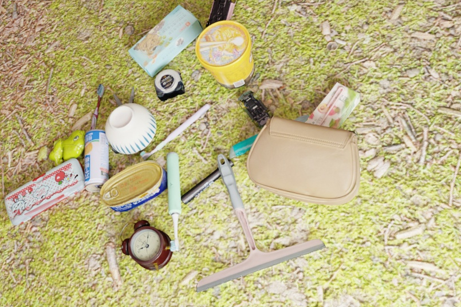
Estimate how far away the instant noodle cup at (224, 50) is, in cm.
113.9
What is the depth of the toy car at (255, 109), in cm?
110.7
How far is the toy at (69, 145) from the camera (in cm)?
123.1
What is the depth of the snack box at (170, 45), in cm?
126.0
